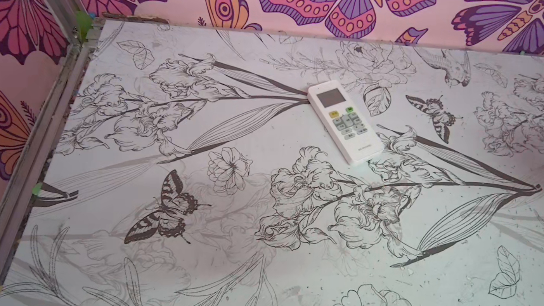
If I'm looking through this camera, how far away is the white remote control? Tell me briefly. Its depth is about 35.2 cm.
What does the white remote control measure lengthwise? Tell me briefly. It measures roughly 13.2 cm.
